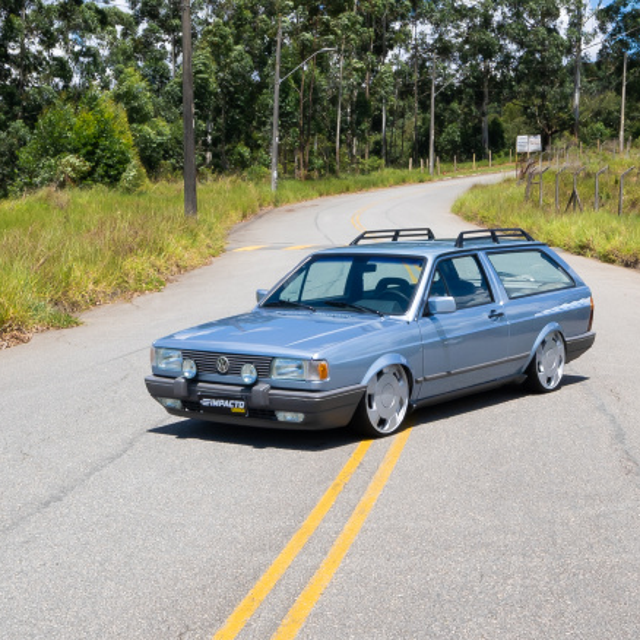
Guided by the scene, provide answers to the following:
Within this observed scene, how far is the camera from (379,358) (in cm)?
771

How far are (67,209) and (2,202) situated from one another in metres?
7.37

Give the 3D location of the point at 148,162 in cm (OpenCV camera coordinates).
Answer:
(-920, -843, 5716)

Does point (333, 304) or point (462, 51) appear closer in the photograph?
point (333, 304)

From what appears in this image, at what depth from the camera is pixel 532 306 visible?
31.1ft

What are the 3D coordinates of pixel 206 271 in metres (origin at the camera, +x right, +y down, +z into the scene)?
(-2.40, -1.04, 22.55)

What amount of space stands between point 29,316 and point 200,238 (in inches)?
457

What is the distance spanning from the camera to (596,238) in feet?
84.5

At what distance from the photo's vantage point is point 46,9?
164 ft

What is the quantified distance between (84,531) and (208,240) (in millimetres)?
20985

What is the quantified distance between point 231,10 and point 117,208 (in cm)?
4377

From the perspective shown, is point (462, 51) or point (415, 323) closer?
point (415, 323)

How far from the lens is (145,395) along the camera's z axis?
387 inches

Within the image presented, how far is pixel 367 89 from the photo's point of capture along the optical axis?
7576cm

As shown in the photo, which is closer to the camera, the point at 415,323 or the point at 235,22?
the point at 415,323

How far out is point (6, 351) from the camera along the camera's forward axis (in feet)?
42.4

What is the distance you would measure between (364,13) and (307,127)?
14.1 m

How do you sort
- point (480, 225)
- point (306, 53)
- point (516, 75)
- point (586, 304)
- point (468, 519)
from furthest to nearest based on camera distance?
1. point (516, 75)
2. point (306, 53)
3. point (480, 225)
4. point (586, 304)
5. point (468, 519)

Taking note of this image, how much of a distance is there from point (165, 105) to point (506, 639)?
60.8m

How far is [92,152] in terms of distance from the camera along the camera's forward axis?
43179 millimetres

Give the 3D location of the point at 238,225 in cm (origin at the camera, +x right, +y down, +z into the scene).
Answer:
(-279, -324, 3655)

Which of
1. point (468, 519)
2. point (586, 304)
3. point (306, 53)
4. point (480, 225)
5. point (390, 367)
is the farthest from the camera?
point (306, 53)

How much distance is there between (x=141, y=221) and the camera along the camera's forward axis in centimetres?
2317
